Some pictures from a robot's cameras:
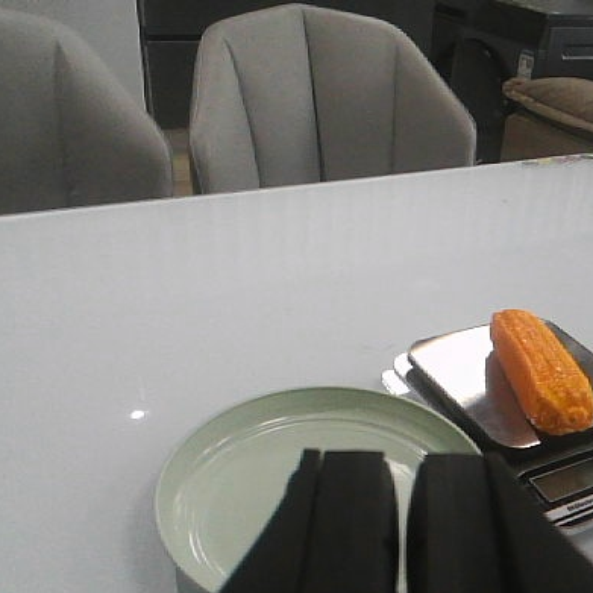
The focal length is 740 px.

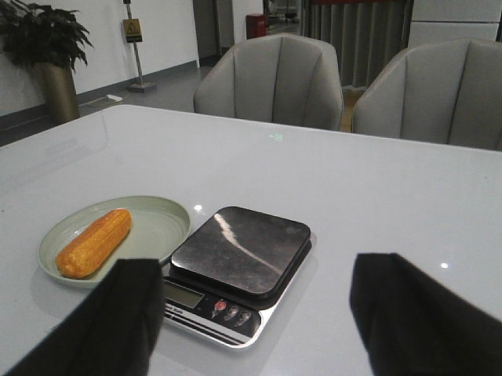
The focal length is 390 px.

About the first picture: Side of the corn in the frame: right.
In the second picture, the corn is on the left.
